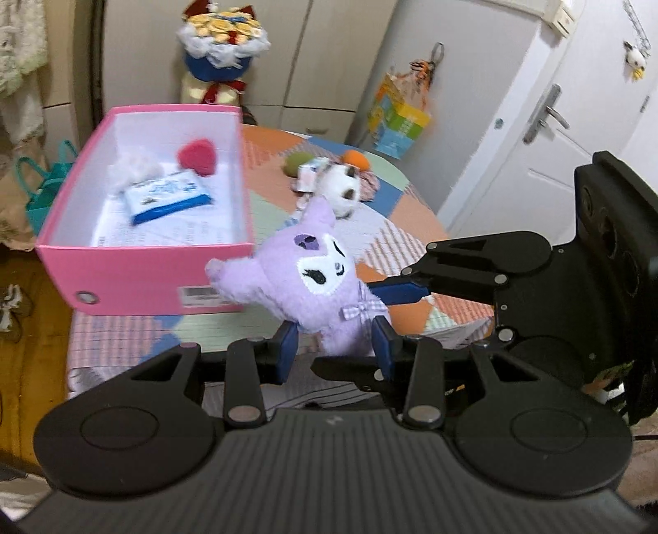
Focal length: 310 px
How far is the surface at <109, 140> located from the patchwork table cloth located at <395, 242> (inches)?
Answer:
Around 18.6 inches.
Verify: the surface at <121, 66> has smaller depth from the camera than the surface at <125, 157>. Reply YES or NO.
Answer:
NO
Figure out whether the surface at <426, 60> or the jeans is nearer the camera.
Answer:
I don't see the jeans anywhere in the frame.
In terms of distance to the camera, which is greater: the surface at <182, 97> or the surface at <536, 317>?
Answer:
The surface at <182, 97> is further.
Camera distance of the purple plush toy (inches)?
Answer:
It's about 5.9 inches away.
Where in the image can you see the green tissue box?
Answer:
No green tissue box in view, so I can't say.
